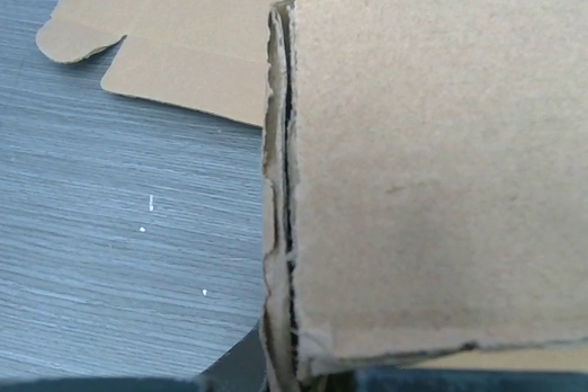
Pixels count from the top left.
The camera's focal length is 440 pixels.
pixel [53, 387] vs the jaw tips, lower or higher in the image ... Lower.
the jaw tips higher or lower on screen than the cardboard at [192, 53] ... Lower.
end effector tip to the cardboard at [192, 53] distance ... 23.3 centimeters.
